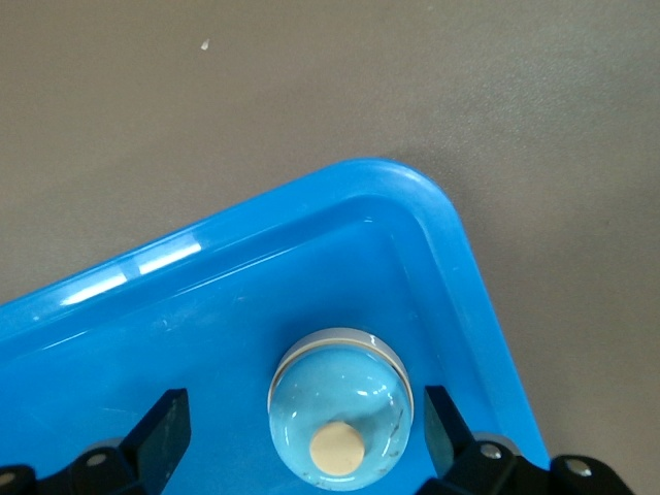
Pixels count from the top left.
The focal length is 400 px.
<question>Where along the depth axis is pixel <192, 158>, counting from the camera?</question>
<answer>I'd estimate 18.2 centimetres.</answer>
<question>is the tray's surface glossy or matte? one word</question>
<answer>Glossy</answer>
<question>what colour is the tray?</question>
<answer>The tray is bright blue.</answer>
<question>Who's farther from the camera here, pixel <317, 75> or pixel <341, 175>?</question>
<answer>The more distant is pixel <317, 75>.</answer>
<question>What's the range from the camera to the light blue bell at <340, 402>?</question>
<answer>Estimated at 15.0 centimetres.</answer>
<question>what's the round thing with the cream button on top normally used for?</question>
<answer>Ringing to get someone's attention</answer>
